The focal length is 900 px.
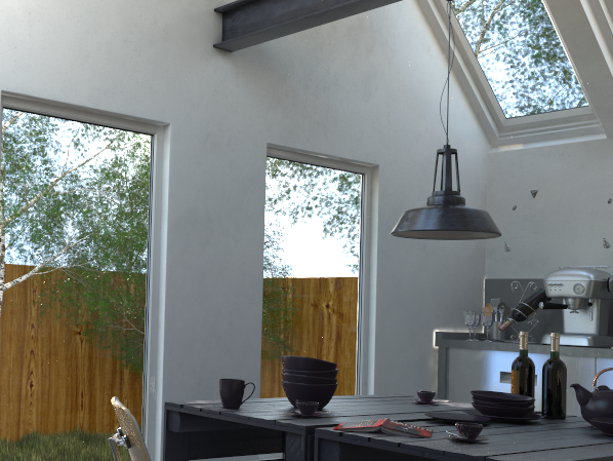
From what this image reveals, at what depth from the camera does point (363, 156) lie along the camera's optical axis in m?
5.74

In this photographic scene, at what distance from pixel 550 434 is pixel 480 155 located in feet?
11.9

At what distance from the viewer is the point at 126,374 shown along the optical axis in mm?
4449

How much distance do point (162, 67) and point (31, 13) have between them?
0.78 m

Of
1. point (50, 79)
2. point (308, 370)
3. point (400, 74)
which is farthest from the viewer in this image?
point (400, 74)

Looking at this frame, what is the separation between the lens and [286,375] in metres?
3.64

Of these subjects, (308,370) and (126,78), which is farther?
(126,78)

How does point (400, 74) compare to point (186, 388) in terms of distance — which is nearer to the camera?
point (186, 388)

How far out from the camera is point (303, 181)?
17.9 ft

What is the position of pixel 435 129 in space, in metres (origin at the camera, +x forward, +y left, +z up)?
(6.29, -0.83, 0.66)

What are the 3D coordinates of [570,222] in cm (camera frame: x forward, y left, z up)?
(628, -167, 4)

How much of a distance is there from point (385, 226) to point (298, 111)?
100 cm

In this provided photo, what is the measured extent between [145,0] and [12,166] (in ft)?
3.74

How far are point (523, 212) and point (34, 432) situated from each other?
12.5 ft

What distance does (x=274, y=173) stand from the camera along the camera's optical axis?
17.3 feet

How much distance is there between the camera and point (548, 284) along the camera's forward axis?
19.3 ft

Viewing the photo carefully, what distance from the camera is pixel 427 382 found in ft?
20.1

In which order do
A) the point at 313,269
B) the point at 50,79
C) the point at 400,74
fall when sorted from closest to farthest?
the point at 50,79
the point at 313,269
the point at 400,74

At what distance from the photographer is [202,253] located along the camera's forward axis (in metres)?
4.74

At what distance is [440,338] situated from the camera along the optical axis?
20.2 ft

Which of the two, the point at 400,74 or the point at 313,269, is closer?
the point at 313,269

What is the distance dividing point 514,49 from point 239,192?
232 centimetres

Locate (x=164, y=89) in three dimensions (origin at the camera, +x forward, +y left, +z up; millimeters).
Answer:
(4608, 716, 723)
